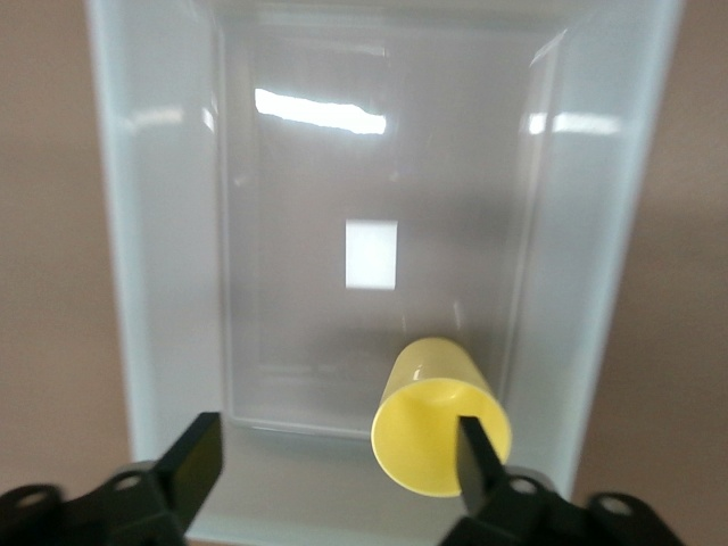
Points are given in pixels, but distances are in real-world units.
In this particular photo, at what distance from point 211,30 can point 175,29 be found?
0.132 feet

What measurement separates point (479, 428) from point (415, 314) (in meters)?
0.179

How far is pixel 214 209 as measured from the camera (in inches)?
12.09

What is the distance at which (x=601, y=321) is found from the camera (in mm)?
213

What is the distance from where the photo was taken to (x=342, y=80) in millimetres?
282

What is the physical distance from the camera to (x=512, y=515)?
9.6 cm

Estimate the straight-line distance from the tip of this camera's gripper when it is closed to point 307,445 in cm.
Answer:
19.3

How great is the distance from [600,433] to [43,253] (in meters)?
0.444

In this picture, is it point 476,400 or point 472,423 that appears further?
point 476,400

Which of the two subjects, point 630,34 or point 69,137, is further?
point 69,137

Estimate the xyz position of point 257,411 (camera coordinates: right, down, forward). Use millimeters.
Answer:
(-88, 107, 352)

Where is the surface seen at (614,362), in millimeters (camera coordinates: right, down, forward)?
(177, 61, 314)

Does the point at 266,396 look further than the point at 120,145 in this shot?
Yes

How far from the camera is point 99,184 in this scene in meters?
0.316

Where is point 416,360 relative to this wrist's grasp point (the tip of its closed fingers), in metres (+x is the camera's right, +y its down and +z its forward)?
(0.042, -0.010, 0.118)

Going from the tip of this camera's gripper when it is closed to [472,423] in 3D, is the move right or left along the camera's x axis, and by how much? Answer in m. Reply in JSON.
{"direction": "right", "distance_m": 0.045}

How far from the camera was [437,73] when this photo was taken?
0.904ft

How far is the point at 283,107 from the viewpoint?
0.290m

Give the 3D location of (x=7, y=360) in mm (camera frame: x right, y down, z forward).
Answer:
(-297, 68, 361)

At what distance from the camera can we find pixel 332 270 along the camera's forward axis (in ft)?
1.034

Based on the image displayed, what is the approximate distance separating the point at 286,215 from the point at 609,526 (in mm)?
260

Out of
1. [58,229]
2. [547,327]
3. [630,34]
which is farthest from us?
[58,229]

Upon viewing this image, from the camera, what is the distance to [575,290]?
23.7 centimetres

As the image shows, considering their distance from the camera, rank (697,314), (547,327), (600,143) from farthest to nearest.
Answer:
1. (697,314)
2. (547,327)
3. (600,143)

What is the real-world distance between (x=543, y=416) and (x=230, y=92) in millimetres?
286

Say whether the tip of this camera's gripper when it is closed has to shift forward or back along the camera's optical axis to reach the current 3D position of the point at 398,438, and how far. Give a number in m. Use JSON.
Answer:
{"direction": "forward", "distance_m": 0.111}

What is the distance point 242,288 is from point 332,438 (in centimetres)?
13.8
